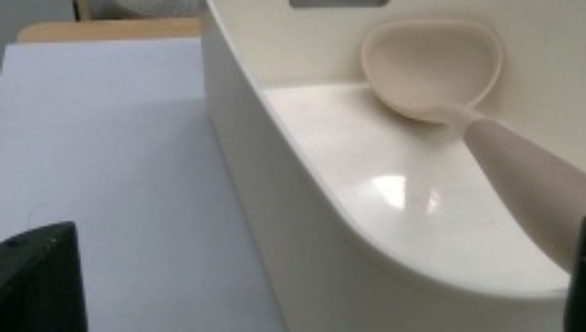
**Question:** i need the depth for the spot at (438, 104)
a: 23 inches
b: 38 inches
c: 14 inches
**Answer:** c

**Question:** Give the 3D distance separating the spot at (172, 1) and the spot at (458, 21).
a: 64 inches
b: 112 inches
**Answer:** a

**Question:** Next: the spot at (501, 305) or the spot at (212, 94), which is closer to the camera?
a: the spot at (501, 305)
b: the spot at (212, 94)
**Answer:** a

